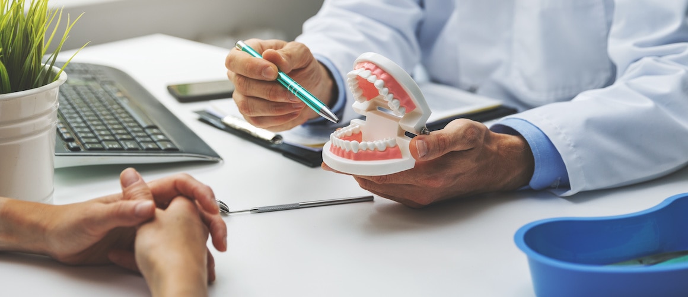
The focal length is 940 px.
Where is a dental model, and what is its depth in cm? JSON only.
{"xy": [381, 120], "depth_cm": 73.3}
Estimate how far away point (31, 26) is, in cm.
69.6
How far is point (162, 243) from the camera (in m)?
0.609
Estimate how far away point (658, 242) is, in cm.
66.9
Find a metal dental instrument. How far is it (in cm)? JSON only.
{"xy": [293, 206], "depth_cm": 76.7}
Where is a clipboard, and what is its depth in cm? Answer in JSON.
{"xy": [317, 155], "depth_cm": 88.1}
